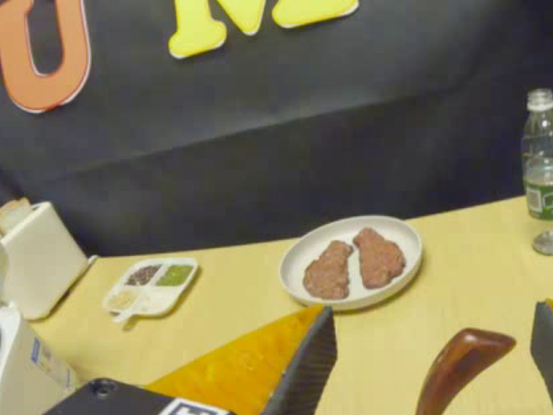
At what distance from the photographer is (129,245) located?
3.063 ft

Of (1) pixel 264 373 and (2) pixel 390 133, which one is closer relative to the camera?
(1) pixel 264 373

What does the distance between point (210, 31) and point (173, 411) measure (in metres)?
0.756

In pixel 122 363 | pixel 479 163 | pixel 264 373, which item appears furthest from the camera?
pixel 479 163

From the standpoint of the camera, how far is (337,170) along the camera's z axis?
29.72 inches

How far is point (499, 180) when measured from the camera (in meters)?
0.699

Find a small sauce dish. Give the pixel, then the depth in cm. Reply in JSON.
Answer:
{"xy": [149, 287], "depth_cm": 69.2}

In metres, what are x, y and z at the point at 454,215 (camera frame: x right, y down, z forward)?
(0.267, 0.018, 0.606)

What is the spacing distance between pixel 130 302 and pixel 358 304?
38.4cm

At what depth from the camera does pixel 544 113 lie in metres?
0.368

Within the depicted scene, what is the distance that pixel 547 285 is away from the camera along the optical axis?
0.399m

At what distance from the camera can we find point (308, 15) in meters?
0.664

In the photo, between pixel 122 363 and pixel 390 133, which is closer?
pixel 122 363

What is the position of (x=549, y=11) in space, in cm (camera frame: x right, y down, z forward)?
(44.3, -37.9, 53.8)

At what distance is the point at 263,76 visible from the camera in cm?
72.0

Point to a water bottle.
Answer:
(549, 171)

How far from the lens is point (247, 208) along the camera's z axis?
0.827 meters

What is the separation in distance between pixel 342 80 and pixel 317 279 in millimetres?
376

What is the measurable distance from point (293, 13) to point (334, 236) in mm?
430
